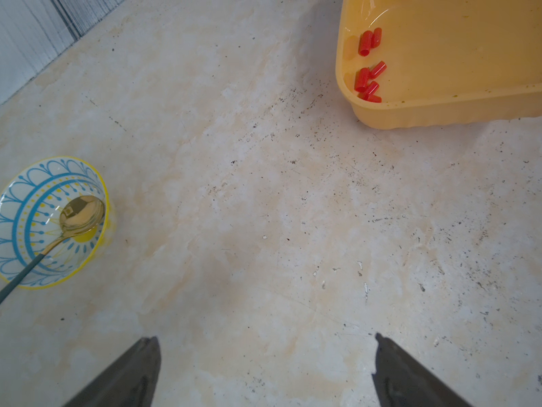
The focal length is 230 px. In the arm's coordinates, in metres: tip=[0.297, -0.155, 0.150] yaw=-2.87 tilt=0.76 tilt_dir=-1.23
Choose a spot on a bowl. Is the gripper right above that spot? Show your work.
Bowl: at (9, 225)
Where the gripper would land: (267, 310)
Offset right in the picture ≈ -0.253 m
Offset up in the picture ≈ 0.079 m
Picture right, in the arm's axes = (cos(yaw), sin(yaw)) = (cos(-2.87), sin(-2.87)) = (-0.963, -0.268)
Picture up, in the arm's axes = (-sin(yaw), cos(yaw)) = (0.268, -0.963)
Move = offset right * picture right + offset up * picture up = -0.253 * (-0.963, -0.268) + 0.079 * (0.268, -0.963) = (0.265, -0.008) m
New position = tip + move = (0.297, -0.155) + (0.265, -0.008) = (0.562, -0.163) m
Length of the move = sqrt(0.265^2 + (-0.008)^2) = 0.265 m
Lined up (within 0.02 m)? 0.265 >= 0.02, so no
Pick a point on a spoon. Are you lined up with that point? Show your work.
Spoon: at (82, 211)
Where the gripper would land: (267, 310)
Offset right in the picture ≈ -0.195 m
Offset up in the picture ≈ 0.095 m
Picture right, in the arm's axes = (cos(yaw), sin(yaw)) = (cos(-2.87), sin(-2.87)) = (-0.963, -0.268)
Picture up, in the arm's axes = (-sin(yaw), cos(yaw)) = (0.268, -0.963)
Move = offset right * picture right + offset up * picture up = -0.195 * (-0.963, -0.268) + 0.095 * (0.268, -0.963) = (0.213, -0.039) m
New position = tip + move = (0.297, -0.155) + (0.213, -0.039) = (0.510, -0.194) m
Length of the move = sqrt(0.213^2 + (-0.039)^2) = 0.217 m
Lined up (within 0.02 m)? 0.217 >= 0.02, so no
